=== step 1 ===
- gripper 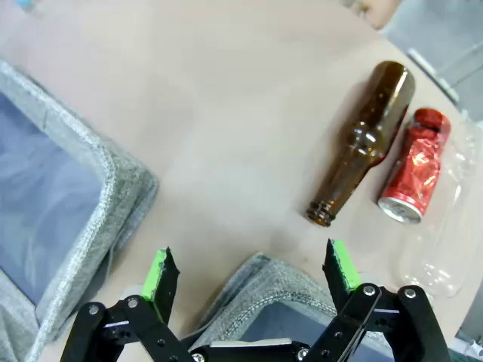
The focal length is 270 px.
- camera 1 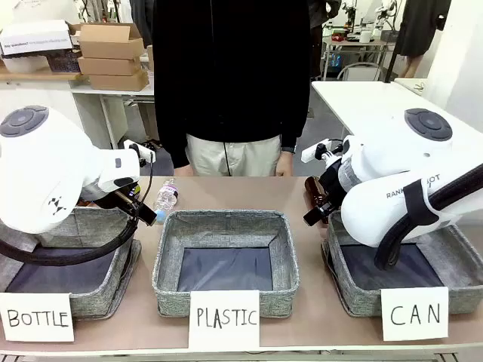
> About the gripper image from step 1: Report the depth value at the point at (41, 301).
approx. 0.207 meters
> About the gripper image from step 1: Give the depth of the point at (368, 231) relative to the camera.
approx. 0.266 meters
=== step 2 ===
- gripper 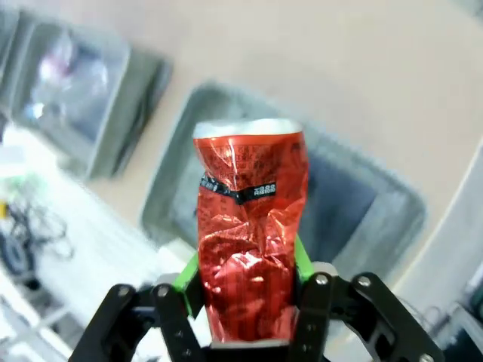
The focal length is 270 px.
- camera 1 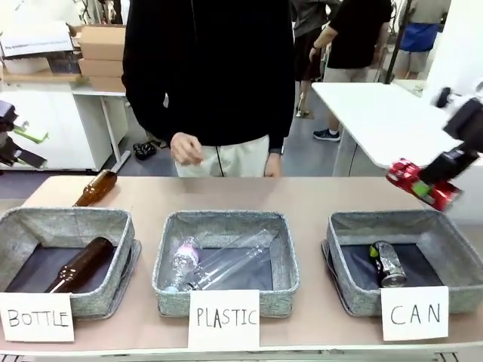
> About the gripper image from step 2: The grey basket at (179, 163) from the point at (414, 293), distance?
approx. 1.293 meters
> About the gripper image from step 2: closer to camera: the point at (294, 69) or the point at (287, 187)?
the point at (287, 187)
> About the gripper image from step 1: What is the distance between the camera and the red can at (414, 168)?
approx. 0.235 meters
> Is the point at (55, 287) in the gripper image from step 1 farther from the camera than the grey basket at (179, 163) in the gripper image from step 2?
no
